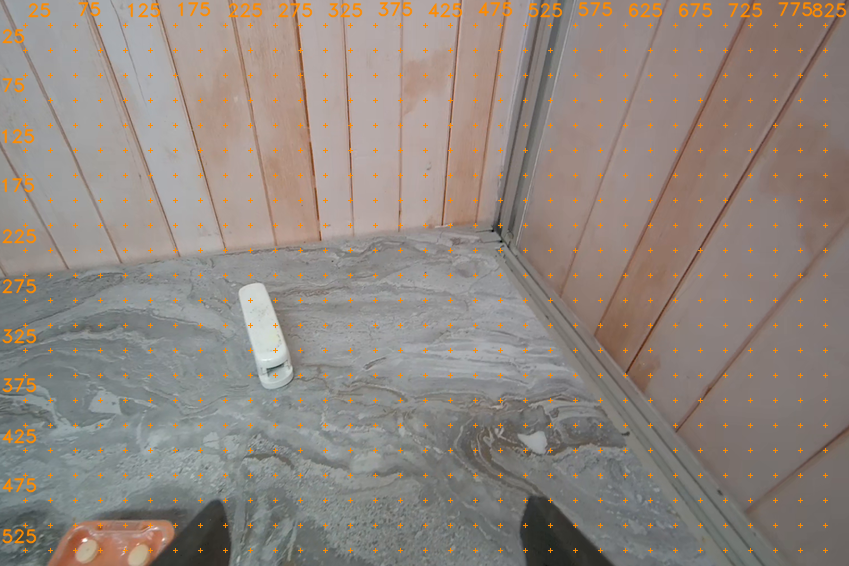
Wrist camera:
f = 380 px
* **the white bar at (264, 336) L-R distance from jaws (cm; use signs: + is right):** -10.7
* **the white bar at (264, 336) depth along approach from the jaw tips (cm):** 23.0
